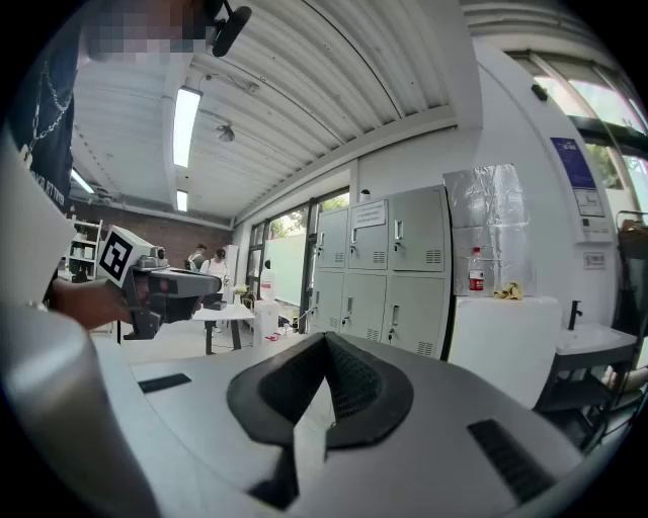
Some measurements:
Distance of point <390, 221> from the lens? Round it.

83 centimetres

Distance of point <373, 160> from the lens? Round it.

149 centimetres

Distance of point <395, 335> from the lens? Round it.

72 centimetres

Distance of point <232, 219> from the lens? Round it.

450 centimetres

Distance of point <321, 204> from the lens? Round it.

245 centimetres

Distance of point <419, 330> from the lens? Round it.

64 centimetres

